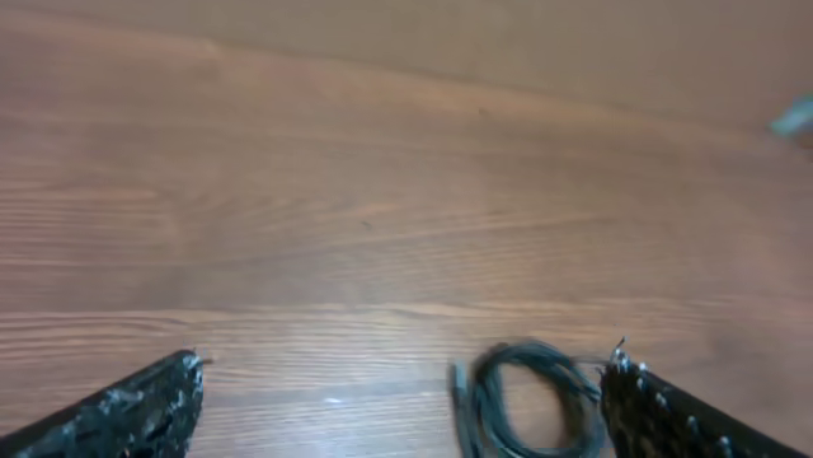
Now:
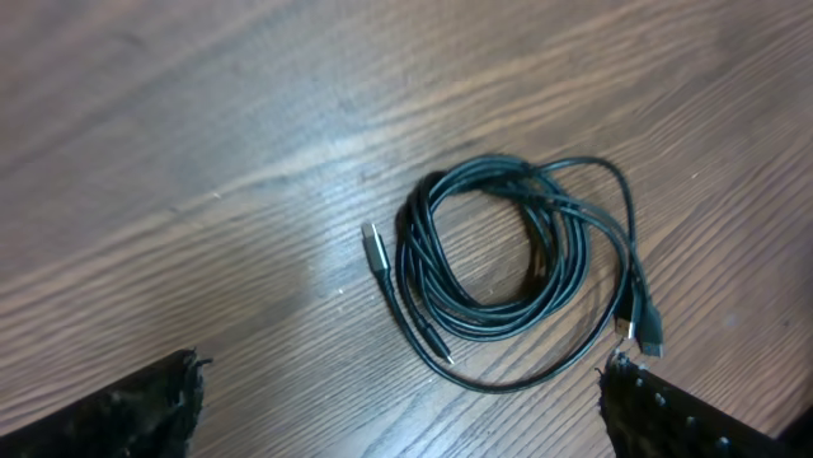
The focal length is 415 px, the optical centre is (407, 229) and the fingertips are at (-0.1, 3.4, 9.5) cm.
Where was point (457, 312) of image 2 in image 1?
[511, 445]
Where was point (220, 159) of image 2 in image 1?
[384, 290]
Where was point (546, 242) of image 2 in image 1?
[576, 421]
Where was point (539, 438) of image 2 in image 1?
out of view
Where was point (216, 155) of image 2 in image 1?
[382, 287]
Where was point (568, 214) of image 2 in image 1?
[593, 403]
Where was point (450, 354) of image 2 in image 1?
out of view
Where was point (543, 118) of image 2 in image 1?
[578, 342]
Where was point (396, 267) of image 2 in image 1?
[469, 397]
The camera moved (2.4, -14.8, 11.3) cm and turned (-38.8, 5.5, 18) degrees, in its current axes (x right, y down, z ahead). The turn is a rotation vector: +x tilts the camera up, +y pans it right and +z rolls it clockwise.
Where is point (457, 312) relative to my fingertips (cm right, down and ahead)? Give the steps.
Same point in image 1: (511, 445)
Lens distortion: small
With the camera's turn undone = (511, 445) rotated by (38.8, -5.5, -18) degrees = (475, 117)
Shift in y = 117 - 312 = -195 px
Pixels from centre = 117 - 229 = -112 px
Depth = (focal length * move down - pixels from centre * move ahead) / shift = (415 * (-14.8) - (-112) * 11.3) / (-195) = (-6142 - (-1265.6)) / (-195) = -4876.4 / (-195) = 25.0 cm
Right of the camera = (x - centre x) * depth / focal length = (457 - 407) * 25.0 / 415 = 3.0 cm
Down from the camera = (y - centre y) * depth / focal length = (312 - 229) * 25.0 / 415 = 5.0 cm
From the fingertips = (right, down, depth) - fingertips = (3.0, 5.0, 25.0) - (-0.1, 3.4, 9.5) = (3.1, 1.6, 15.5) cm
Would the fingertips close on that exact spot? no
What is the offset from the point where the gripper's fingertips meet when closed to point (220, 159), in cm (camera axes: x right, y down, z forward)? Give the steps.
Same point in image 1: (384, 290)
Lens distortion: small
With the camera's turn undone = (384, 290) rotated by (38.8, -5.5, -18) degrees = (310, 2)
Shift in y = 2 - 159 = -157 px
Pixels from centre = 2 - 229 = -227 px
Depth = (focal length * move down - pixels from centre * move ahead) / shift = (415 * (-14.8) - (-227) * 11.3) / (-157) = (-6142 - (-2565.1)) / (-157) = -3576.9 / (-157) = 22.8 cm
Right of the camera = (x - centre x) * depth / focal length = (220 - 407) * 22.8 / 415 = -10.3 cm
Down from the camera = (y - centre y) * depth / focal length = (159 - 229) * 22.8 / 415 = -3.8 cm
From the fingertips = (right, down, depth) - fingertips = (-10.3, -3.8, 22.8) - (-0.1, 3.4, 9.5) = (-10.2, -7.2, 13.3) cm
Would the fingertips close on that exact spot? no
